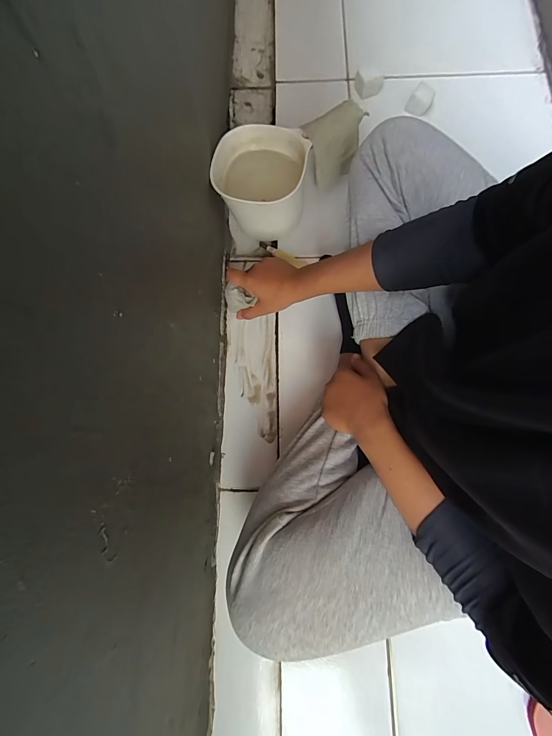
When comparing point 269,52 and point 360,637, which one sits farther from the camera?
point 269,52

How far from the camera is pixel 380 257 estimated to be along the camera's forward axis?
399mm

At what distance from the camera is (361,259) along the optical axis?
0.42 meters

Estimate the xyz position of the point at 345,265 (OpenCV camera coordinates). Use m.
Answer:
(0.090, -0.132, 0.432)

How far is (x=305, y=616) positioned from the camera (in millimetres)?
331

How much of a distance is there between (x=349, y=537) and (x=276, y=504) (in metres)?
0.09

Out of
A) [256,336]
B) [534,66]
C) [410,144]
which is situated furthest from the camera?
[534,66]

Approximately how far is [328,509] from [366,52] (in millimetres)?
1173

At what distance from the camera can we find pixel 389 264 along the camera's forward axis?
395 millimetres

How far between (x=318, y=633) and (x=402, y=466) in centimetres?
18.9

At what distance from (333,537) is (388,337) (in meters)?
0.26

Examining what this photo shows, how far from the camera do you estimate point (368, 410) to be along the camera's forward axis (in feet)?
1.24

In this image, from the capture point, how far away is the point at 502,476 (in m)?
0.21

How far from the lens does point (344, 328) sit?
52.3 cm

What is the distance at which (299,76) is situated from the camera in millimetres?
679

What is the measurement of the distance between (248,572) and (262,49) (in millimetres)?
968

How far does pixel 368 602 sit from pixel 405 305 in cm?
34.5

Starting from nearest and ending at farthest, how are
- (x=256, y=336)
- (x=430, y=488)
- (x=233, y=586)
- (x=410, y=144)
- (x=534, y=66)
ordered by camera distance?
1. (x=430, y=488)
2. (x=233, y=586)
3. (x=410, y=144)
4. (x=256, y=336)
5. (x=534, y=66)

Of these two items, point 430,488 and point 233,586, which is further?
point 233,586

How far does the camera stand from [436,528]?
324 millimetres

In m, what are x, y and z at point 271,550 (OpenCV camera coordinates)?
(-0.005, 0.194, 0.352)

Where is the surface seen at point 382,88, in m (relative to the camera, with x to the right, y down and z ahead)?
(0.213, -0.560, 0.674)

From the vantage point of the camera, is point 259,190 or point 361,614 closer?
point 361,614
